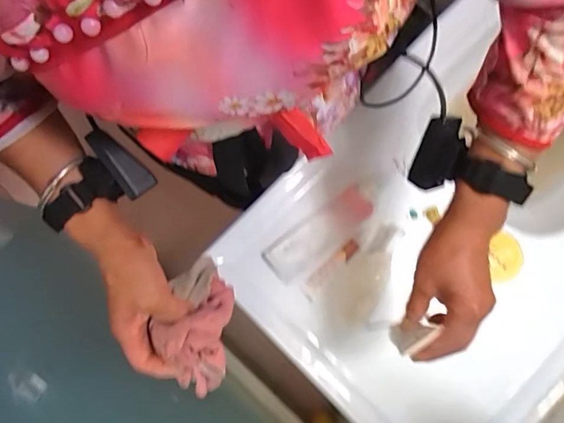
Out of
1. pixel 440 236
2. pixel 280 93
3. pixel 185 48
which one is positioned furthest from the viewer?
pixel 440 236

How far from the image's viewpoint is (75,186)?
1.279 feet

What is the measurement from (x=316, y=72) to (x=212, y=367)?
0.29 metres

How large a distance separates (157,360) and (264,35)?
0.31 m

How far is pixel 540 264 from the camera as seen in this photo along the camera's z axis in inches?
25.42

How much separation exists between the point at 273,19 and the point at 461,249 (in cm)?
24.8

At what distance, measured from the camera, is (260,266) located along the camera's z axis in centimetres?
61.0

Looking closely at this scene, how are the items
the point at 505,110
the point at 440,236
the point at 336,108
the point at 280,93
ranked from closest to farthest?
the point at 280,93 < the point at 505,110 < the point at 440,236 < the point at 336,108

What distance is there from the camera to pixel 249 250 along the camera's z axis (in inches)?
24.17

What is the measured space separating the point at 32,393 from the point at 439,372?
1.680ft

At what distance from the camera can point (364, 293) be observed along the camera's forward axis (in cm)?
59.5

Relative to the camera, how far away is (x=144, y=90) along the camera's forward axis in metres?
0.28

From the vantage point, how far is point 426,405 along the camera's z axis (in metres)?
0.59

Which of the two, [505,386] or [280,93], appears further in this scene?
[505,386]

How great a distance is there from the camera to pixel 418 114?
642 millimetres

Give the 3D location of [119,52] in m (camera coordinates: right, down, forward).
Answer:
(-0.094, -0.091, 0.254)

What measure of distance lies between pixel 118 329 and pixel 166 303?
0.05 m

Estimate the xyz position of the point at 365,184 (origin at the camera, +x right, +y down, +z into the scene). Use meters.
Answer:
(0.117, -0.039, 0.622)

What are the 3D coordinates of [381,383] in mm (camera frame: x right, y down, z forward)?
(136, 234, 604)

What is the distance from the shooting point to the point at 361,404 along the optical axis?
580mm

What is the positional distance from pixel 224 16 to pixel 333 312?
0.43 meters

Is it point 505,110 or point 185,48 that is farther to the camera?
point 505,110

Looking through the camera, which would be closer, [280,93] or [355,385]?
[280,93]
